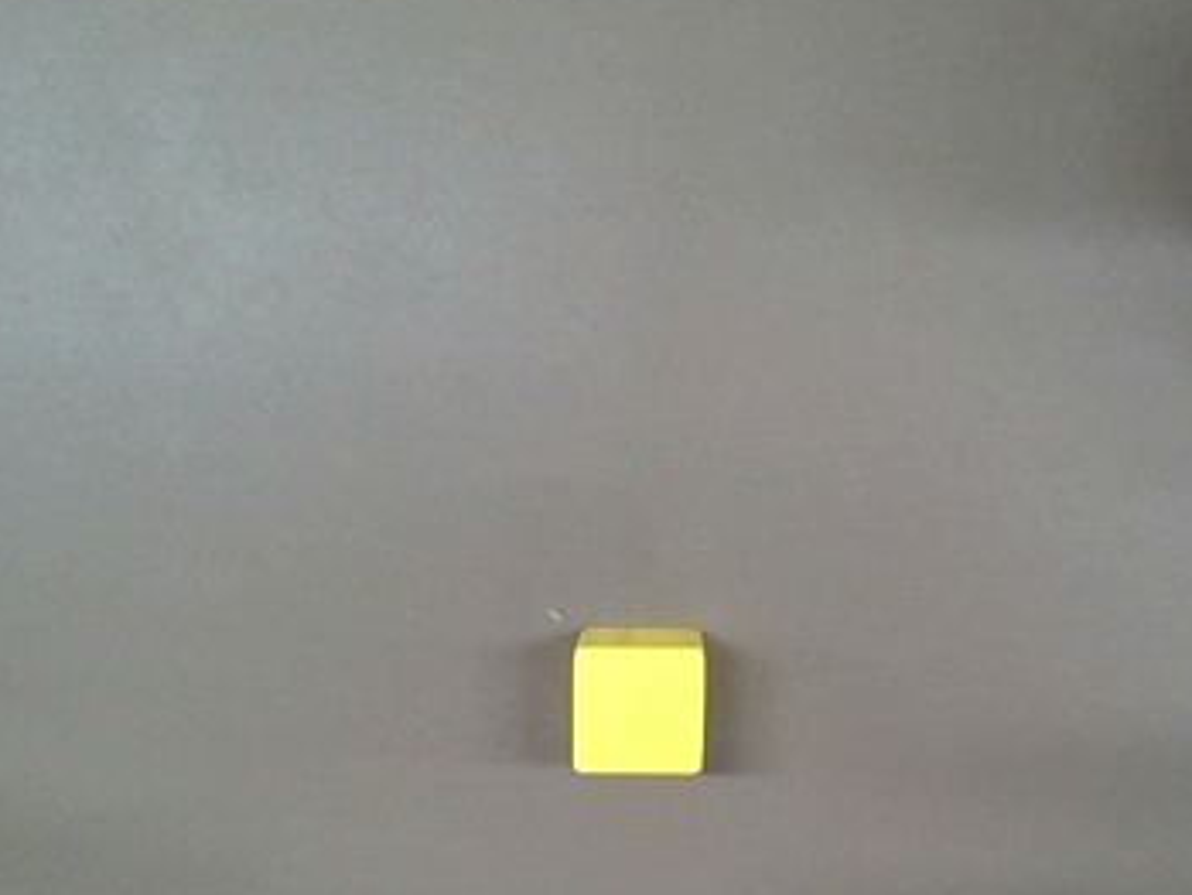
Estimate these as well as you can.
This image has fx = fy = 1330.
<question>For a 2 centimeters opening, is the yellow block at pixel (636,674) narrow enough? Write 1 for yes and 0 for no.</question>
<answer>0</answer>
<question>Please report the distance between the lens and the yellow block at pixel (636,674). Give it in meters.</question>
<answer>Its depth is about 0.503 meters.</answer>
